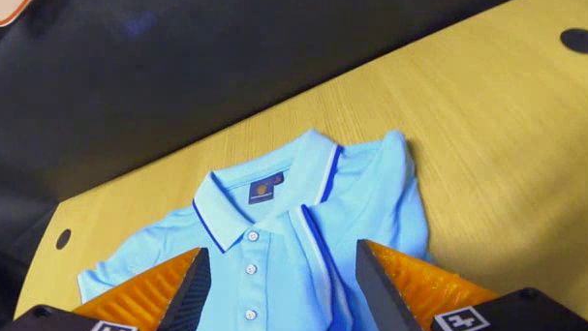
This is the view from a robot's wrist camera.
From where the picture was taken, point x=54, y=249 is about 41.9 centimetres away.
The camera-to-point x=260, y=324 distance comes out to 21.4 centimetres.
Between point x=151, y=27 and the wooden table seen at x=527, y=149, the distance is 39.8 centimetres.
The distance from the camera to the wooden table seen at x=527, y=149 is 20.1 centimetres.
